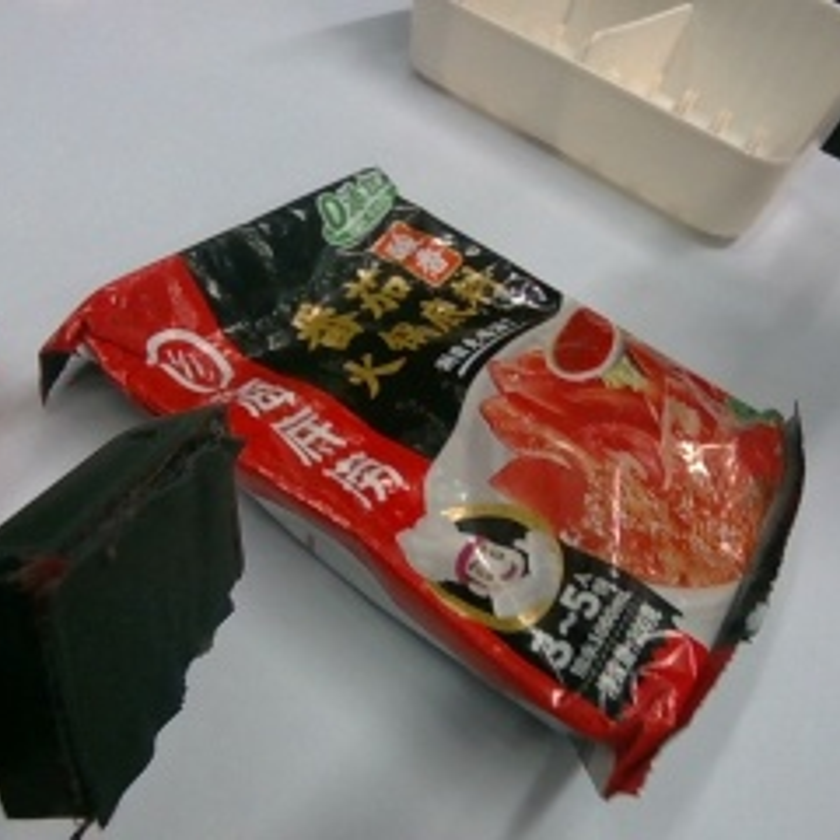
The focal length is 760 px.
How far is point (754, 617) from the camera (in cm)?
19.5
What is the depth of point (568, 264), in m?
0.339
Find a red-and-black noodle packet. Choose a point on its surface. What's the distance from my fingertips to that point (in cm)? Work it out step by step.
Where the fingertips would meet: pixel (562, 470), depth ≈ 11.4 cm
Red-and-black noodle packet: pixel (537, 481), depth ≈ 20.8 cm
Forward = object depth - fingertip depth = 20.8 - 11.4 = 9.4 cm
Right of the fingertips ≈ 0.1 cm
Down from the fingertips ≈ 0.9 cm
Distance = sqrt(forward^2 + right^2 + down^2) = sqrt(9.4^2 + 0.1^2 + 0.9^2) = 9.4 cm
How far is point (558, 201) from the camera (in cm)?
37.4
